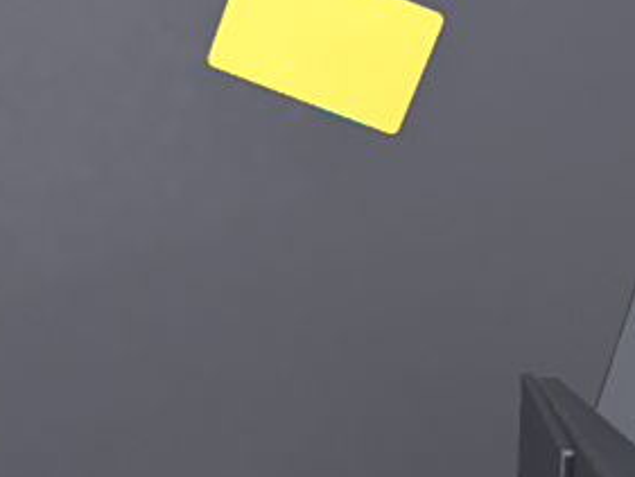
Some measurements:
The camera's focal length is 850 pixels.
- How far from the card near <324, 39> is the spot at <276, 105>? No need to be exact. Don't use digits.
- Thirty-four millimetres.
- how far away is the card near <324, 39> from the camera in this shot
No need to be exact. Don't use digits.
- Three hundred fifty-one millimetres.
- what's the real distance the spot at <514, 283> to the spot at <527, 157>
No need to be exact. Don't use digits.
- Fifty-eight millimetres.
